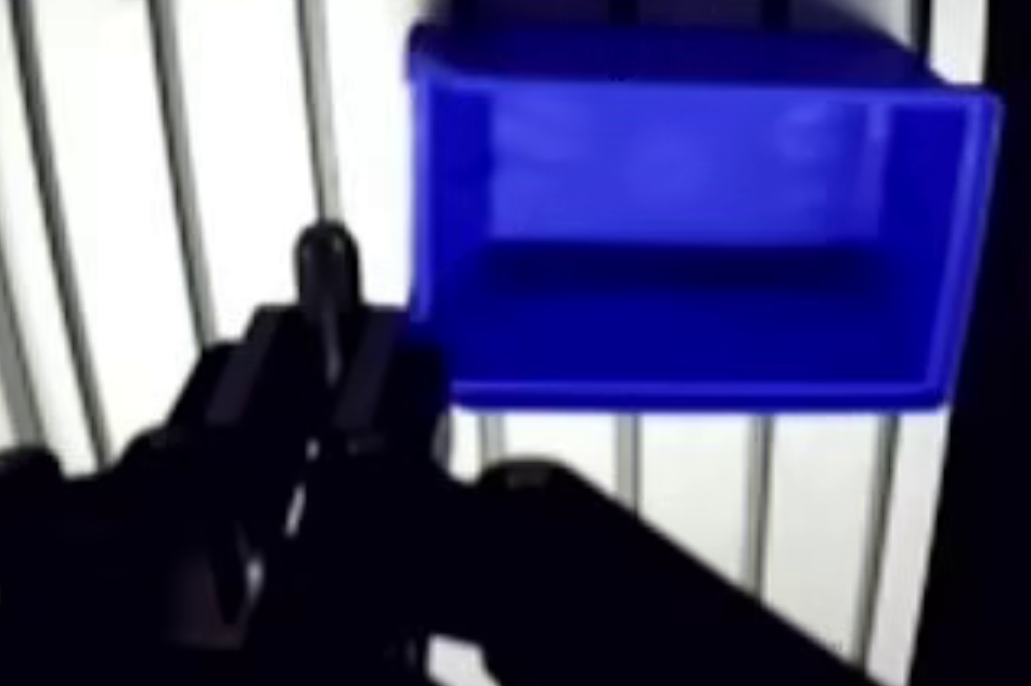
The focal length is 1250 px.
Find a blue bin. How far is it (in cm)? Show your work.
Location: (707, 190)
Edges: (419, 217), (984, 223)
Span in pixels = sqrt((984 - 419)^2 + (223 - 217)^2) = 565 px
Actual span: about 17.2 cm
Distance = focal length * actual span / span in pixels = 1250 * 17.2 / 565 = 38.1 cm
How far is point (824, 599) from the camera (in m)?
0.491
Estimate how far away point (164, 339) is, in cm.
43.4
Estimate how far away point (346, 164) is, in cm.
41.2
